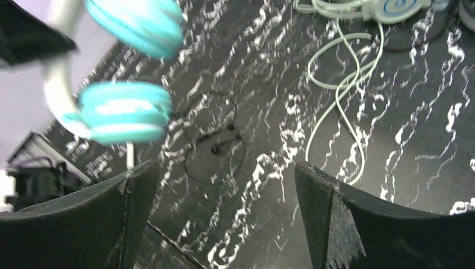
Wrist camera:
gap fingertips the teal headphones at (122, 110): 12.4 centimetres
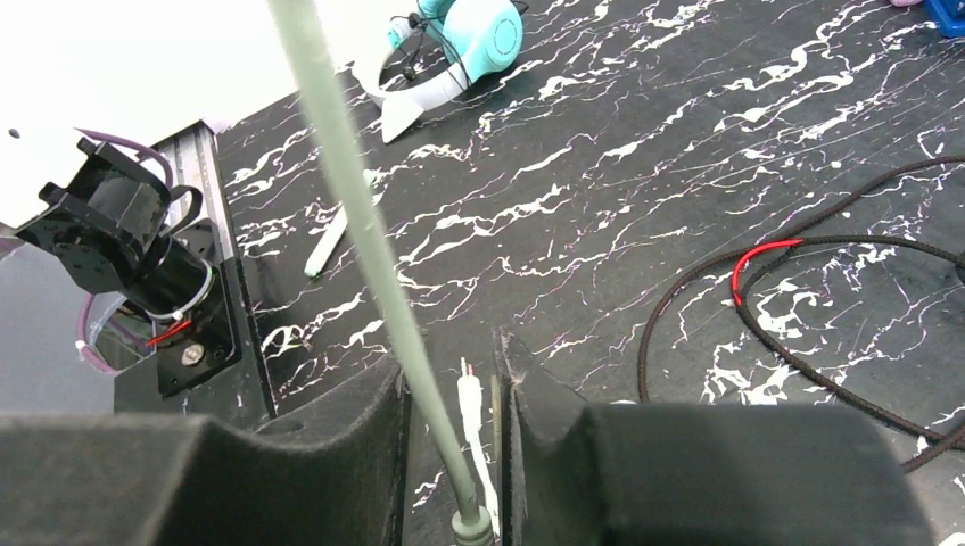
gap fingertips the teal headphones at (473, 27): 42.9 centimetres
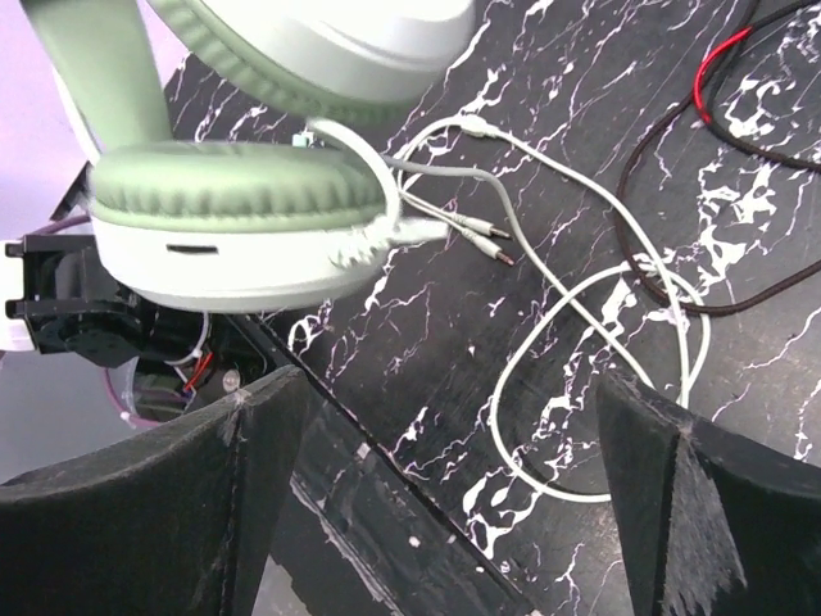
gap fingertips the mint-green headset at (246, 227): 7.3 centimetres
